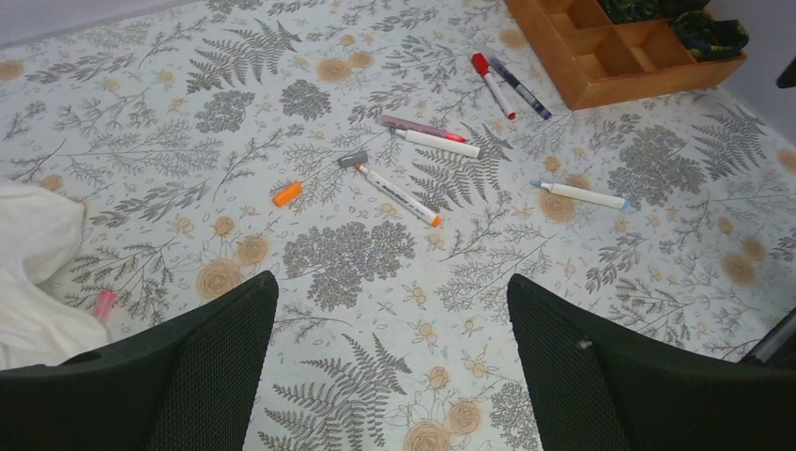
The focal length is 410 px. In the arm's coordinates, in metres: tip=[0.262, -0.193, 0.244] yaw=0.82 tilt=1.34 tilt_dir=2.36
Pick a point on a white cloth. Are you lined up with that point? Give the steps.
White cloth: pixel (51, 331)
Where the gripper would land if lowered vertically: (362, 369)
Offset right in the picture ≈ -0.241 m
Offset up in the picture ≈ 0.016 m
Picture right, in the arm's axes = (cos(yaw), sin(yaw)) = (cos(0.82), sin(0.82)) = (0.682, 0.731)
Picture up, in the arm's axes = (-sin(yaw), cos(yaw)) = (-0.731, 0.682)
Move = offset right × picture right + offset up × picture up = -0.241 × (0.682, 0.731) + 0.016 × (-0.731, 0.682) = (-0.176, -0.165) m
Goal = tip + move = (0.262, -0.193) + (-0.176, -0.165) = (0.086, -0.358) m
Length of the move = √((-0.176)² + (-0.165)²) = 0.241 m
Lined up (within 0.02 m)? 0.241 ≥ 0.02, so no
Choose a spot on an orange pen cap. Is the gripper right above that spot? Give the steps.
Orange pen cap: pixel (291, 192)
Where the gripper would land if lowered vertically: (362, 369)
Offset right in the picture ≈ -0.081 m
Offset up in the picture ≈ 0.169 m
Picture right, in the arm's axes = (cos(yaw), sin(yaw)) = (cos(0.82), sin(0.82)) = (0.682, 0.731)
Picture up, in the arm's axes = (-sin(yaw), cos(yaw)) = (-0.731, 0.682)
Move = offset right × picture right + offset up × picture up = -0.081 × (0.682, 0.731) + 0.169 × (-0.731, 0.682) = (-0.179, 0.056) m
Goal = tip + move = (0.262, -0.193) + (-0.179, 0.056) = (0.083, -0.137) m
Length of the move = √((-0.179)² + 0.056²) = 0.188 m
Lined up (within 0.02 m)? 0.188 ≥ 0.02, so no
